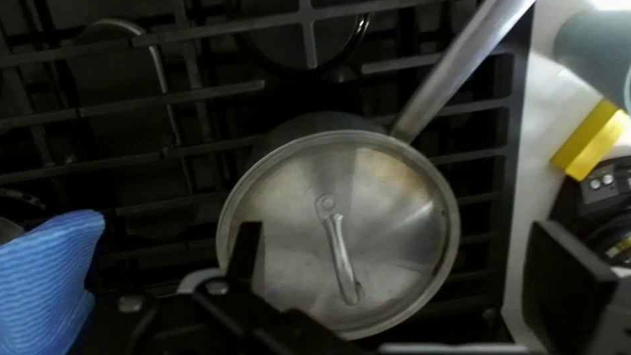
Question: Can you tell how far point x=302, y=263 is from the camera? Tell me briefly.
Answer: Looks like 0.401 m.

Question: Can you tell how far point x=345, y=140 is from the camera? Tell me briefly.
Answer: Looks like 0.356 m.

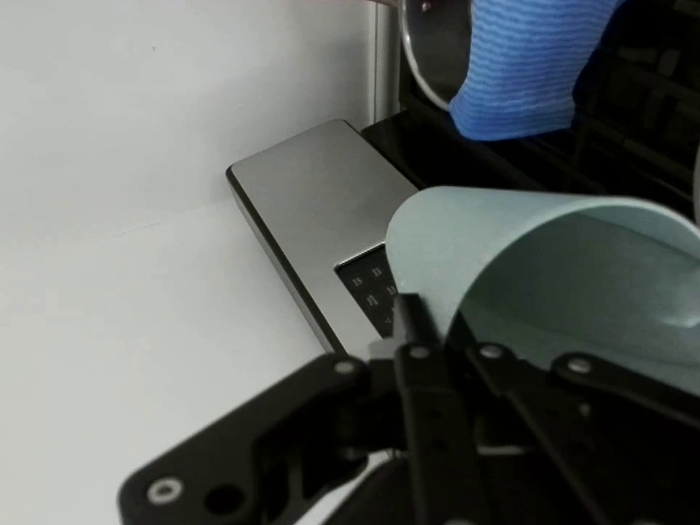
Question: Can you tell how far point x=158, y=489 is from the camera? Tell me briefly.
Answer: Looks like 0.083 m.

Question: Can you tell how far point x=378, y=375 is from the camera? Tell me briefly.
Answer: Looks like 0.126 m.

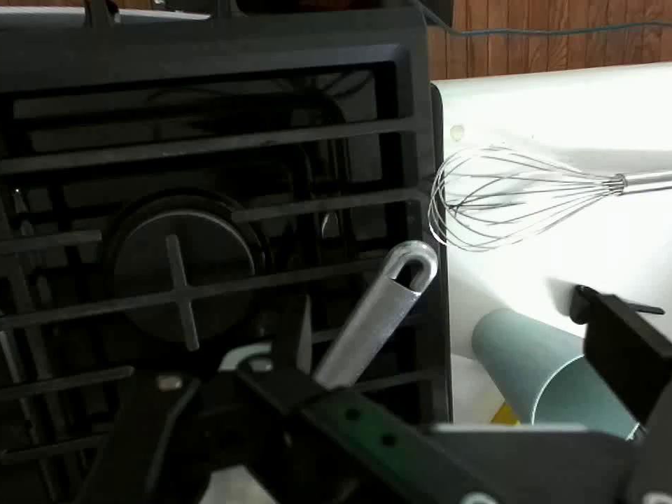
Question: Can you tell how far point x=65, y=260 is from the camera? Tell me briefly.
Answer: Looks like 0.382 m.

Question: Can you tell how far point x=537, y=309 is from the camera? Tell me briefly.
Answer: Looks like 0.466 m.

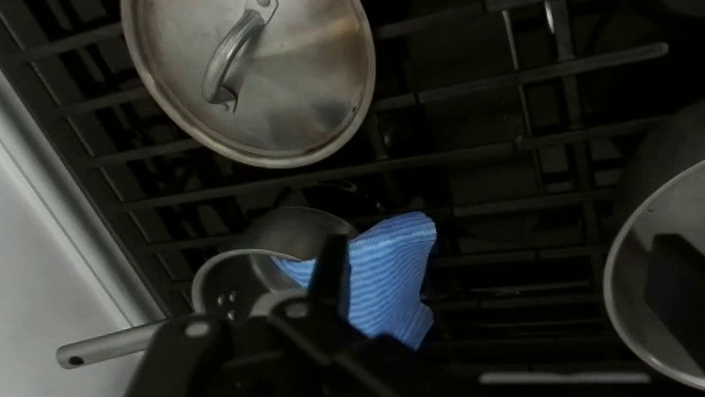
Question: Can you tell how far point x=353, y=170 is from the camera? Tell me briefly.
Answer: Looks like 0.450 m.

Question: Can you tell how far point x=444, y=103 is from the camera? Tell me briefly.
Answer: Looks like 0.412 m.

